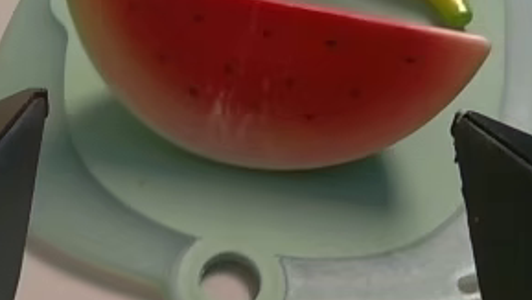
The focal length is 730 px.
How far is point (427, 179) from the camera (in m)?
0.25
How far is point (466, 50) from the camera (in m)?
0.21
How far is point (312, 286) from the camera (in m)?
0.23
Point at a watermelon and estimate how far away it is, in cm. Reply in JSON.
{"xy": [269, 83], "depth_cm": 22.8}
